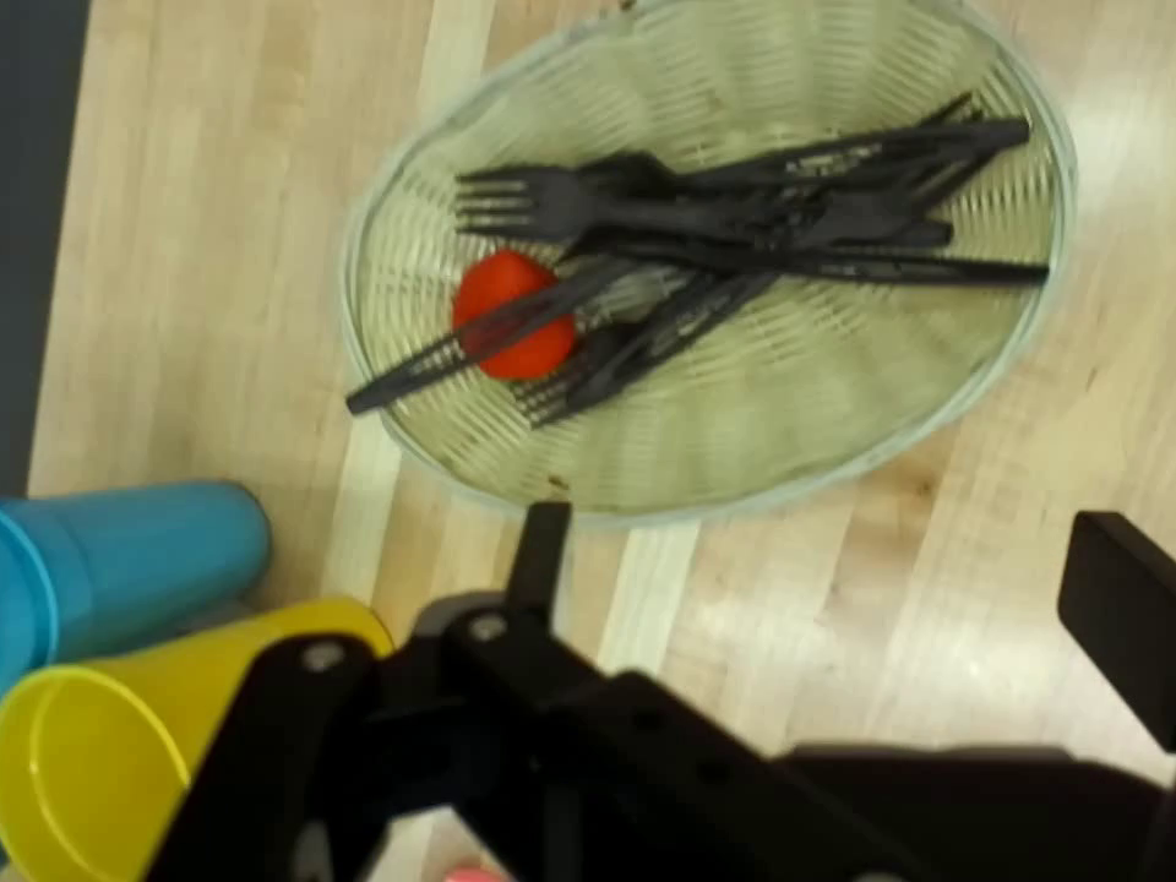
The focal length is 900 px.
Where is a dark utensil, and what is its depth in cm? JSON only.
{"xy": [523, 316], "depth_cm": 29.7}
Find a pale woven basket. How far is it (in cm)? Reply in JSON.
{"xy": [702, 81], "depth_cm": 29.4}
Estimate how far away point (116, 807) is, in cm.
31.4
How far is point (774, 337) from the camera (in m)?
0.322
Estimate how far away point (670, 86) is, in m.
0.296
